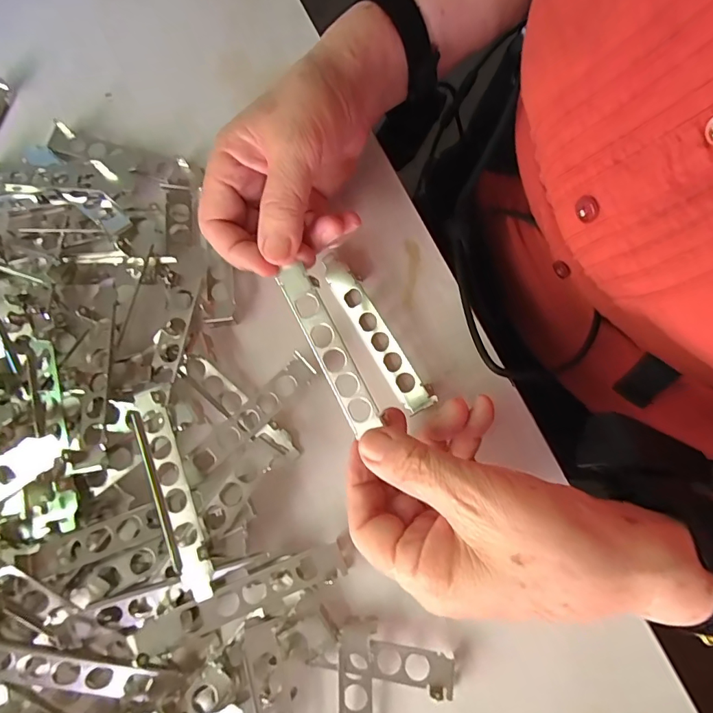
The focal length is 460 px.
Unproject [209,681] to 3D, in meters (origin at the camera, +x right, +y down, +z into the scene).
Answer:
(-0.078, 0.174, 0.258)

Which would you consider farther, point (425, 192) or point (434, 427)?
point (425, 192)

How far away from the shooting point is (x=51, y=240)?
0.321 meters

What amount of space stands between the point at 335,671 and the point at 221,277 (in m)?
0.245

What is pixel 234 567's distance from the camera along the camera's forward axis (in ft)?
0.872

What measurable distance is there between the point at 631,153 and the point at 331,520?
0.253 m

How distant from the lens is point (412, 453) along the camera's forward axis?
21.8 centimetres

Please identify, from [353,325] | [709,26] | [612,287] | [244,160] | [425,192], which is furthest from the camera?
[425,192]

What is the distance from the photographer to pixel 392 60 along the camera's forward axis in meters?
0.284

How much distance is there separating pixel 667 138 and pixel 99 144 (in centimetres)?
35.3

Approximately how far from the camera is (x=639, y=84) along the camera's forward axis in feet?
0.588

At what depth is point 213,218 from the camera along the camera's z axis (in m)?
0.262

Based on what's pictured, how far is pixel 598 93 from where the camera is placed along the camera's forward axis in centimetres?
19.2

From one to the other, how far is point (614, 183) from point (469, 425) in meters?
0.138

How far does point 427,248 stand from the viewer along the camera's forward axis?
311 millimetres

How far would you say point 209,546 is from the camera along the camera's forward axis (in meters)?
0.268

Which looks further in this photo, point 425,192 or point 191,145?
point 425,192

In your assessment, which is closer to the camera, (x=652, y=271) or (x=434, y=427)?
(x=652, y=271)

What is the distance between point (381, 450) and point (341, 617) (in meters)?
0.117

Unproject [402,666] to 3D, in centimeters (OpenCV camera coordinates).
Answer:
(2.6, 17.1, 26.0)

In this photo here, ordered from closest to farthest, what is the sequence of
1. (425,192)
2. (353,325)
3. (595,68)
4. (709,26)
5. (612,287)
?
(709,26) → (595,68) → (612,287) → (353,325) → (425,192)

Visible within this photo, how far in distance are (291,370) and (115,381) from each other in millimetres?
112

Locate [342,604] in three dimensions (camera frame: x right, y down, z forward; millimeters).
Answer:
(-8, 145, 277)
